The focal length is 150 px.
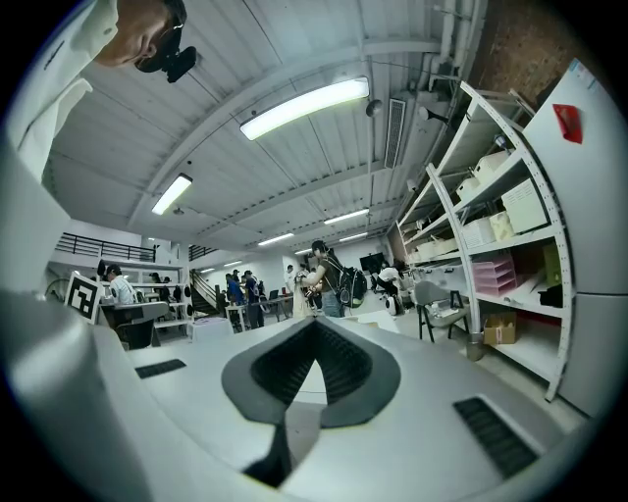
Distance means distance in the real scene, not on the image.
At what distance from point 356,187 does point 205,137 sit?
301.7cm

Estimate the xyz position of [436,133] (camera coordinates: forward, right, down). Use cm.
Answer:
(144.5, 166.7, -155.1)

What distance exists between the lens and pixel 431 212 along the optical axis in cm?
248.7

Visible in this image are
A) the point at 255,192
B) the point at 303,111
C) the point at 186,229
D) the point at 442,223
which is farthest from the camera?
the point at 186,229

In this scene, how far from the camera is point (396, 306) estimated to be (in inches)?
111.30

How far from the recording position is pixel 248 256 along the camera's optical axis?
4.425 meters

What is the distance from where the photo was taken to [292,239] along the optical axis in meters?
4.622

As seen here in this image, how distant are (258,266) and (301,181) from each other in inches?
113.91

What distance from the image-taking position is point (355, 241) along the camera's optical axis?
477.1 cm

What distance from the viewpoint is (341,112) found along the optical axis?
1467 mm

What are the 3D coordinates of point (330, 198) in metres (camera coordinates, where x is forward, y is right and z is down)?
(3.571, 0.317, -1.131)

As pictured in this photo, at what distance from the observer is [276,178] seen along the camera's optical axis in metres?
2.509

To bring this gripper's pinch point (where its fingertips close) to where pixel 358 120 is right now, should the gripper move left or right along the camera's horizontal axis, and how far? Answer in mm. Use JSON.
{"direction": "right", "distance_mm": 557}

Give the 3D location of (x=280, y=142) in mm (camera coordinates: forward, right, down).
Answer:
(1781, -514, -1403)

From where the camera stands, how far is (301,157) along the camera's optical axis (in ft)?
7.032

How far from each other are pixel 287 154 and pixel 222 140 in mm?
934

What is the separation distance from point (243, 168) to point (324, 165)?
4.413ft

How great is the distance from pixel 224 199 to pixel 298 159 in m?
1.723

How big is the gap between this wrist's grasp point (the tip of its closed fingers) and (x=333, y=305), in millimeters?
1687

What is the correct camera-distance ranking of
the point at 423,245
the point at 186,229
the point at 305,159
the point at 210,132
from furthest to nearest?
the point at 186,229 > the point at 305,159 > the point at 423,245 > the point at 210,132

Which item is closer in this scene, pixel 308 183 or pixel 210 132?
pixel 210 132

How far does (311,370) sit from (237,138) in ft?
7.689

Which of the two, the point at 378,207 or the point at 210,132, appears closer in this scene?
the point at 210,132

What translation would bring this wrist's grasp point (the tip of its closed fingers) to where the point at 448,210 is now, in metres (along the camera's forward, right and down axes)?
(1.106, 1.364, -0.402)

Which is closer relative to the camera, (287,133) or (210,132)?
(210,132)

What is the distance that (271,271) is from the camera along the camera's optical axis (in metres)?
4.277

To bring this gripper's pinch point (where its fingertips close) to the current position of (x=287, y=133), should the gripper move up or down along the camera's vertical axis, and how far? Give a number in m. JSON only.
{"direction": "up", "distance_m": 1.510}
